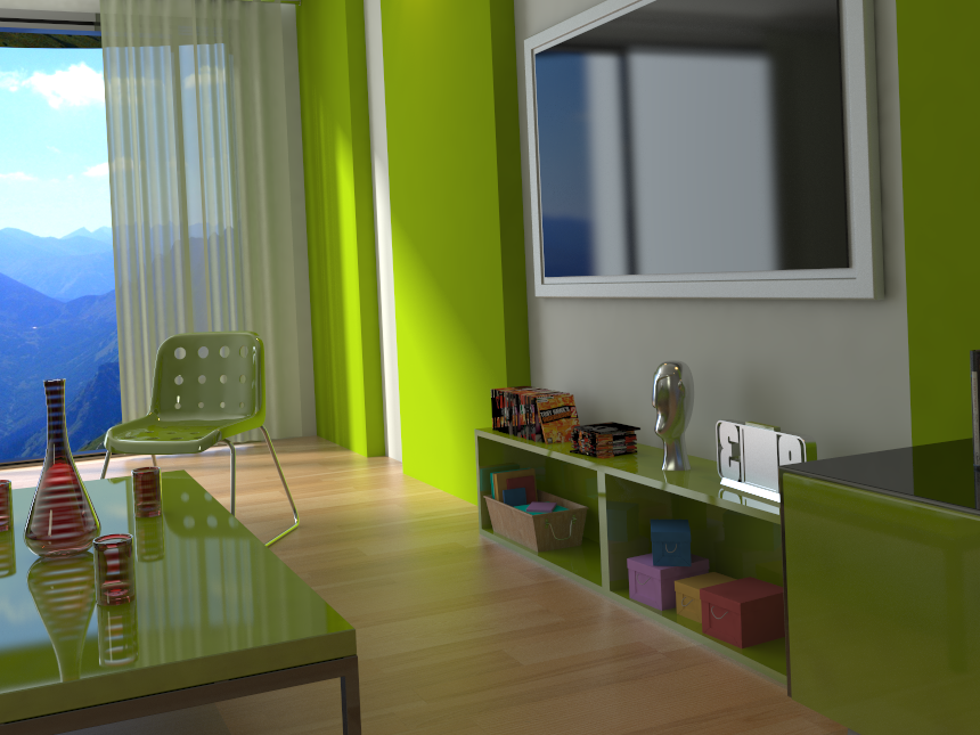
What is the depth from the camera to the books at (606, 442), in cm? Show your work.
Edges: (572, 441), (636, 438)
Real size across the view: about 19.6 cm
Size in the image = sqrt((636 - 572)^2 + (441 - 438)^2) = 64 px
Focal length: about 1010 px
Distance from the camera = focal length * real size / size in the image = 1010 * 19.6 / 64 = 309.3 cm
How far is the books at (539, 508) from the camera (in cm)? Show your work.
Edges: (514, 507), (565, 508)
Real size across the view: about 17.4 cm
Size in the image = sqrt((565 - 514)^2 + (508 - 507)^2) = 51 px
Distance from the camera = focal length * real size / size in the image = 1010 * 17.4 / 51 = 344.6 cm
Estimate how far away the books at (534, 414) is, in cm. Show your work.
Edges: (491, 409), (578, 418)
Real size across the view: about 29.7 cm
Size in the image = sqrt((578 - 491)^2 + (418 - 409)^2) = 87 px
Distance from the camera = focal length * real size / size in the image = 1010 * 29.7 / 87 = 344.8 cm
